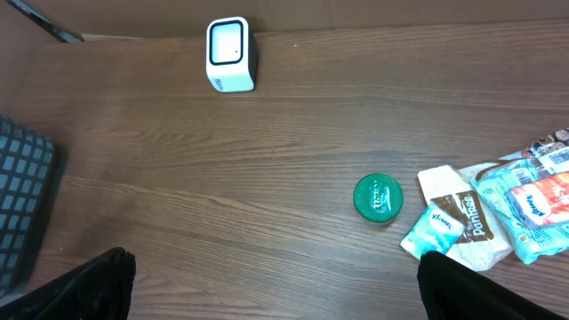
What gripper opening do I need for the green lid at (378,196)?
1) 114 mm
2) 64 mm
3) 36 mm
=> 2
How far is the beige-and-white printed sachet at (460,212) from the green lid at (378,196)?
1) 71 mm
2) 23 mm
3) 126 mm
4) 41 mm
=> 3
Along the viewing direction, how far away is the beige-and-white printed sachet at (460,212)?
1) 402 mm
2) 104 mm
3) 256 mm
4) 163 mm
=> 1
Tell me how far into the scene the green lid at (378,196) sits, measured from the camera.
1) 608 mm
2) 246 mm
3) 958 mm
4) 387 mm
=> 4
